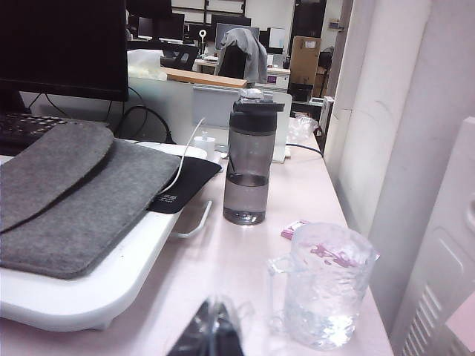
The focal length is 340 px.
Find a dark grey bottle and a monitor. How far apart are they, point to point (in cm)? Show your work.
Dark grey bottle: at (249, 164), depth ≈ 49.5 cm
Monitor: at (63, 44), depth ≈ 55.2 cm
Difference across the image ≈ 36.0 cm
Depth difference = 55.2 − 49.5 = 5.7 cm
Straight-line distance = √(difference across the image² + depth difference²) = √(36.0² + 5.7²) = 36.4 cm
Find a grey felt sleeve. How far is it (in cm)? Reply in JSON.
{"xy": [67, 193], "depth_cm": 42.0}
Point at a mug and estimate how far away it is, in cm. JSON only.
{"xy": [326, 290], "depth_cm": 29.8}
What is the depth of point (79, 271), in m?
0.299
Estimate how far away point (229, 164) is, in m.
0.510
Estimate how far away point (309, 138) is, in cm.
105.5
